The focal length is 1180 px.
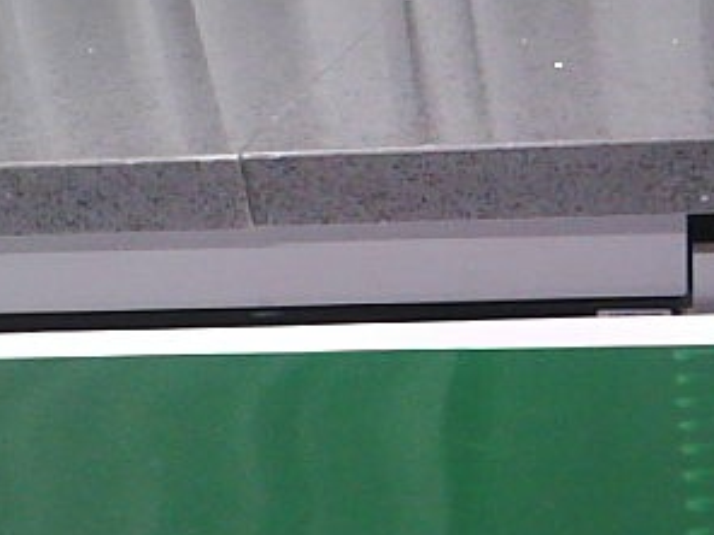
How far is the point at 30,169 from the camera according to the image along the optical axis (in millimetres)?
632

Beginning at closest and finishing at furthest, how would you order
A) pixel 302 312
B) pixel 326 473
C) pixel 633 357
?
pixel 326 473 → pixel 633 357 → pixel 302 312

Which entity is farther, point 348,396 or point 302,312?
point 302,312

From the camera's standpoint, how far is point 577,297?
0.61 meters

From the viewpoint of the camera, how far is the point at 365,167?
590 millimetres

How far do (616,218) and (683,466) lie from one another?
25.8cm

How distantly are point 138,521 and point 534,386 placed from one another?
0.443 ft

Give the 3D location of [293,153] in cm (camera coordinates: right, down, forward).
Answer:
(-3.1, -5.6, 60.1)

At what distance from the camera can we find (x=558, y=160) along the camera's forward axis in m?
0.57

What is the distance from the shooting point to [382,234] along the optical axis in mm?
613

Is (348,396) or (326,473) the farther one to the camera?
(348,396)

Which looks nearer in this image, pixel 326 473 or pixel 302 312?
pixel 326 473

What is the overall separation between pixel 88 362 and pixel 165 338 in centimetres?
18.4

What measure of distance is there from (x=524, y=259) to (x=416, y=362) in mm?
193

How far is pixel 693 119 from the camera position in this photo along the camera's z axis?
0.58 meters

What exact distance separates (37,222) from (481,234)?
22.9 centimetres

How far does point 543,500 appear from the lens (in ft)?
1.10

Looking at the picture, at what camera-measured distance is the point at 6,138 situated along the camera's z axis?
0.69m

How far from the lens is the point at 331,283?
0.63 meters

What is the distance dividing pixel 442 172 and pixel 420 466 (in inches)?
9.70

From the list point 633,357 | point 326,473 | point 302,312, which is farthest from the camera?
point 302,312

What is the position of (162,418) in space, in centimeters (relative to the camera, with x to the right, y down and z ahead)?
(-6.5, 5.2, 41.4)

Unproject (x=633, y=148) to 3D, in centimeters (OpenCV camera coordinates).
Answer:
(13.0, -5.7, 55.6)
